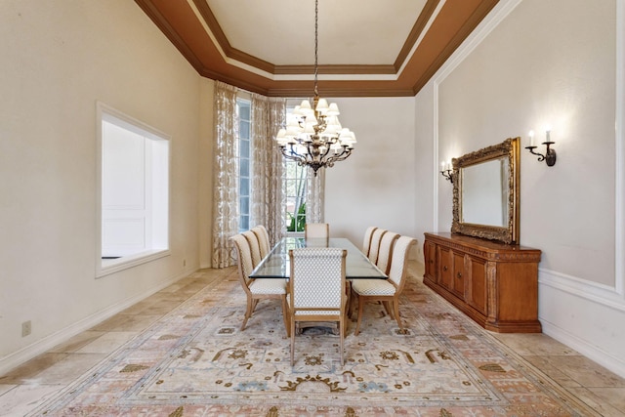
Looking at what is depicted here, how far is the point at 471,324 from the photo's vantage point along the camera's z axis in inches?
114

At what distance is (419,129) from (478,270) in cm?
372

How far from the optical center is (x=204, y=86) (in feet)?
17.3

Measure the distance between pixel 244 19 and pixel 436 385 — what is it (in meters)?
4.91

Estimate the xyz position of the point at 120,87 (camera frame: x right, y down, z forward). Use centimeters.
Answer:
(-209, -132, 316)

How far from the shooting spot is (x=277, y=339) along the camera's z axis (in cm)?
259

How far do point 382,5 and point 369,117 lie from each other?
2385 millimetres

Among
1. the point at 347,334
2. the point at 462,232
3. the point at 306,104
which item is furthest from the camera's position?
the point at 462,232

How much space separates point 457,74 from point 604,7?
2.28m

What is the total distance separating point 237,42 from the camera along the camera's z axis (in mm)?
4844

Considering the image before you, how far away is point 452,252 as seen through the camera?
3.53m

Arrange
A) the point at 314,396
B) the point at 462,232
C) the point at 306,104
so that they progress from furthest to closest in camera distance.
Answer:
the point at 462,232
the point at 306,104
the point at 314,396

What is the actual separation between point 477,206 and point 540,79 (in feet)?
5.09

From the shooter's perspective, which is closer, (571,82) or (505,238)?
(571,82)

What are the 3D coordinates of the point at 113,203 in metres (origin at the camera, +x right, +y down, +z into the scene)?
(-2.99, -0.07, 4.37)

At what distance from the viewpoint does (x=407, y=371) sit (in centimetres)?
208

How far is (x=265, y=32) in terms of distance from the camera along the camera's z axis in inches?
180

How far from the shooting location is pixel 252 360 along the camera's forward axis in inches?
87.6

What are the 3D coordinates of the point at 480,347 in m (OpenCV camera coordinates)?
(1.41, 1.16, 2.43)

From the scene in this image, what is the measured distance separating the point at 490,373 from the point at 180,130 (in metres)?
4.80

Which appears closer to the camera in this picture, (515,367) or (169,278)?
(515,367)

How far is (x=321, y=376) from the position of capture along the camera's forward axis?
2.02m

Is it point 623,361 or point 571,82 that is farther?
point 571,82
